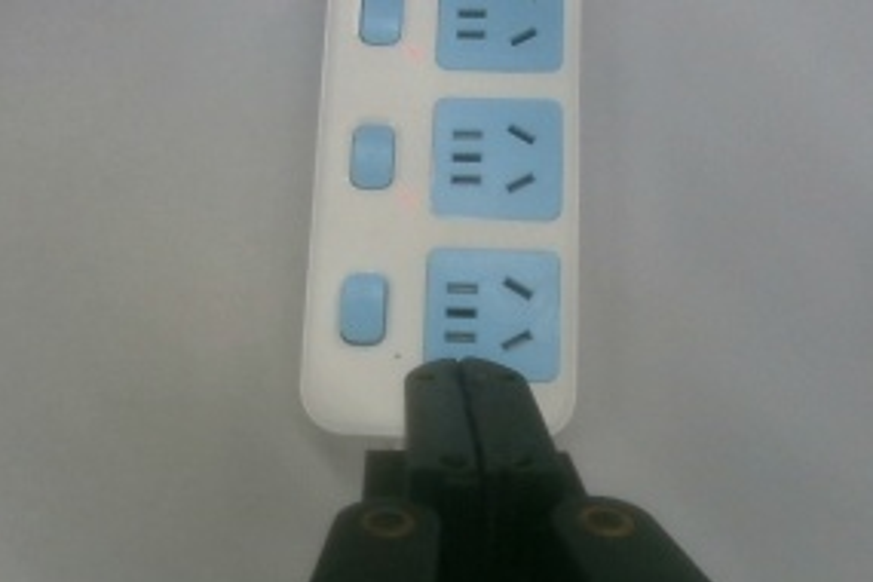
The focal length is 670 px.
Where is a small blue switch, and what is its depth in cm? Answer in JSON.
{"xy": [362, 298], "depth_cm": 17.3}
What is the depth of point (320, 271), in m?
0.176
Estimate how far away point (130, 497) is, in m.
0.198
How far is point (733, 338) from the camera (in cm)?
19.6
